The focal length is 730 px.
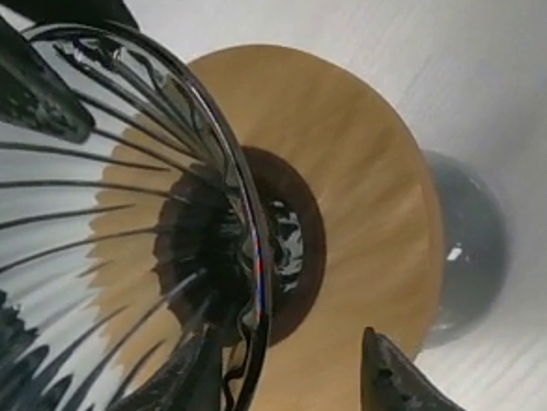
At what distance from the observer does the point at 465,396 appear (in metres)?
0.317

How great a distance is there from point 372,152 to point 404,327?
0.047 m

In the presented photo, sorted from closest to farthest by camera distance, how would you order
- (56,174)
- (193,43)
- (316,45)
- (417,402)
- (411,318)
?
(417,402), (411,318), (56,174), (316,45), (193,43)

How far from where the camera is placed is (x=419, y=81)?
0.337 m

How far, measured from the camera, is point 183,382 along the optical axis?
11.0 cm

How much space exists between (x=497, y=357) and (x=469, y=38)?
141mm

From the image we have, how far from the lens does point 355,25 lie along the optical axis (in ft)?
1.165

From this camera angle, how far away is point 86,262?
217mm

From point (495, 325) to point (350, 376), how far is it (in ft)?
0.465

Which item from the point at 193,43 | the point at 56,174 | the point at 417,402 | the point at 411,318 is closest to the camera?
the point at 417,402

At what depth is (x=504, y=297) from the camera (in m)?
0.310

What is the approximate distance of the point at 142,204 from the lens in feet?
0.733

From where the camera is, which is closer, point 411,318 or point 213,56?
point 411,318

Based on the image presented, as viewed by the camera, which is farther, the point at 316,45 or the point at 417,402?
the point at 316,45

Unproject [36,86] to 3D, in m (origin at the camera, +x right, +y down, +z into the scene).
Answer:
(-0.050, -0.025, 0.160)

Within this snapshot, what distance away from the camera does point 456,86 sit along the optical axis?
0.327 meters

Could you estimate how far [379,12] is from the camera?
0.349m

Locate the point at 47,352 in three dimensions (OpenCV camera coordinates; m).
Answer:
(-0.062, 0.040, 0.201)

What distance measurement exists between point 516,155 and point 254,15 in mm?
157

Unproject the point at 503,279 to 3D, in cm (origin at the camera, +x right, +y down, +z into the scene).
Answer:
(10.0, 3.2, 31.1)

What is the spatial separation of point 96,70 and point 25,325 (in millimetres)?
72

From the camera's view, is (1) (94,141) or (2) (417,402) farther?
(1) (94,141)
